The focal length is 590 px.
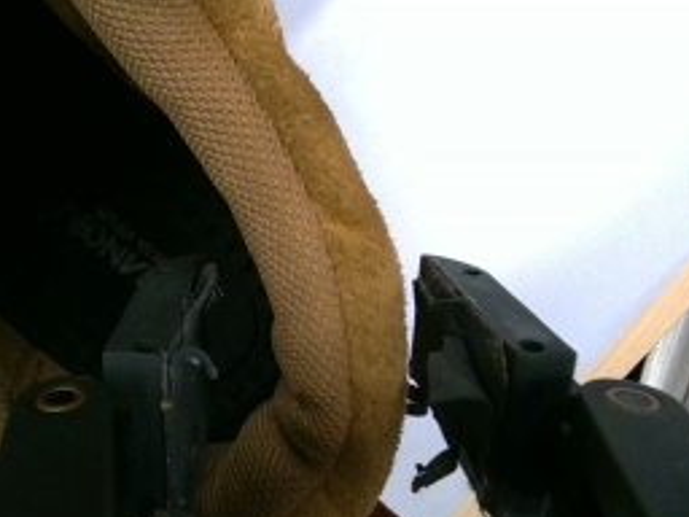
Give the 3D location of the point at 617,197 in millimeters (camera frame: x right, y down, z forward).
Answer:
(100, -22, 232)

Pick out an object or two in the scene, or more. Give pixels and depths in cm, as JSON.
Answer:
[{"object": "padded collar", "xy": [340, 286], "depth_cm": 7.3}]

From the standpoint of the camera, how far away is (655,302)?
0.789 feet

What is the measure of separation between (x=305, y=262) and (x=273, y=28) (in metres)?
0.027

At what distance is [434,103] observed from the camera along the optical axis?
21.6 cm

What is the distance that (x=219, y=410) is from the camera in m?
0.158

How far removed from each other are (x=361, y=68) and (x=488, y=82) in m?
0.046

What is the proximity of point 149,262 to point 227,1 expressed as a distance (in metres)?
0.104

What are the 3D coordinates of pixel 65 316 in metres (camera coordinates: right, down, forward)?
(-0.077, 0.016, 0.152)

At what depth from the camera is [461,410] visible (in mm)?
85

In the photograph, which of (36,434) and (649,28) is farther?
(649,28)

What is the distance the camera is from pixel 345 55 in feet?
0.686

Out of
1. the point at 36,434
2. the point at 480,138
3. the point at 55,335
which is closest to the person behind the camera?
the point at 36,434

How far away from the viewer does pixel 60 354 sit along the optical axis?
15.2cm

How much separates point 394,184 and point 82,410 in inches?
6.53

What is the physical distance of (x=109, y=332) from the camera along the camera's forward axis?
0.504ft

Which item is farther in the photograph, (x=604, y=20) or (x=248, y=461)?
(x=604, y=20)

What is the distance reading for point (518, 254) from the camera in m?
0.227
